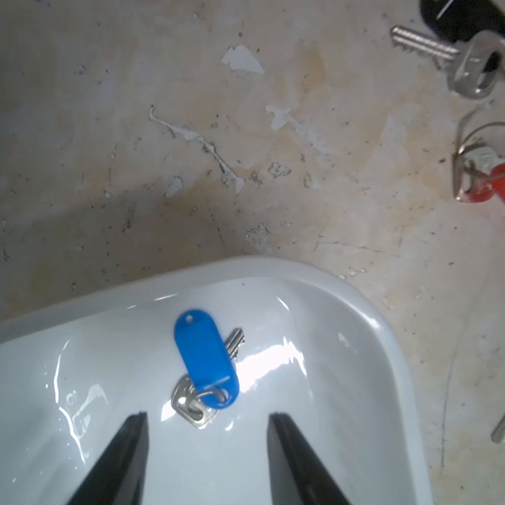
The separation between the fingertips and the silver key seen at 186,404 measures 7.1 cm.
Distance from the claw tips to the blue tag seen at 207,360 is estimated at 5.8 cm.
